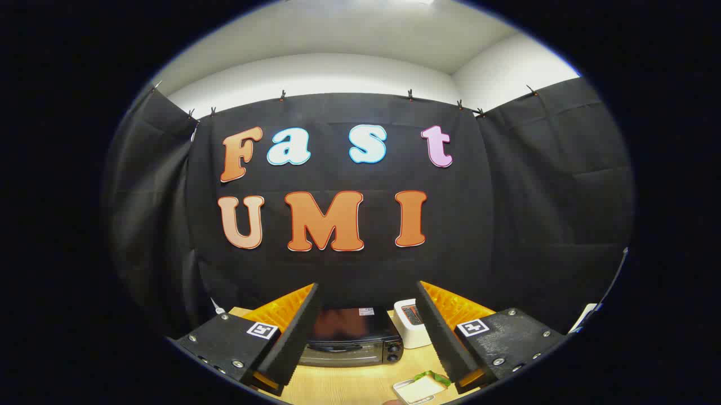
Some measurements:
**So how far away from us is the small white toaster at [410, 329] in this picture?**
around 43.2 cm

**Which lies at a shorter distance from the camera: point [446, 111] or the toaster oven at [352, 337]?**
the toaster oven at [352, 337]

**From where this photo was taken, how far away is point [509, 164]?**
around 85.0 cm

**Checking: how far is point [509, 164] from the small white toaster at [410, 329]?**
around 112.9 cm

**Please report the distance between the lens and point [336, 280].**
around 78.9 cm

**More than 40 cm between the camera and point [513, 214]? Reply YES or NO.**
YES

